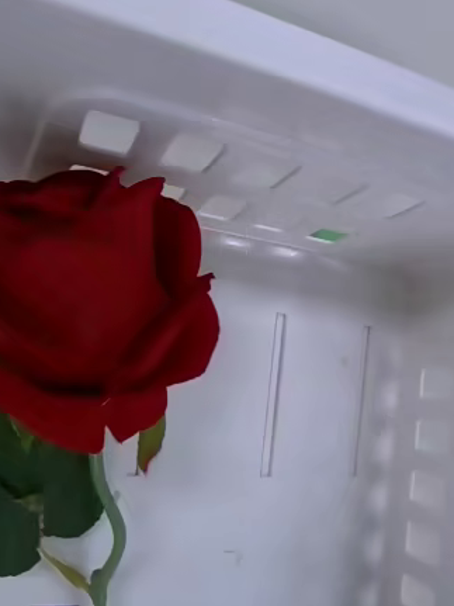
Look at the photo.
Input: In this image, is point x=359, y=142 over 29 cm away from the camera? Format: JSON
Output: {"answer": false}
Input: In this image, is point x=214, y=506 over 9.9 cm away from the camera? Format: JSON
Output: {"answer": true}
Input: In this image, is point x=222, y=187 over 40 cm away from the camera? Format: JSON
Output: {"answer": false}
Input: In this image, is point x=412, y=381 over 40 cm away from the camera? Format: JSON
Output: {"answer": false}
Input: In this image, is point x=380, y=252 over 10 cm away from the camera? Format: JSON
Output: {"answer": true}
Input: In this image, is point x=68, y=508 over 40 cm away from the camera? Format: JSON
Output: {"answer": false}
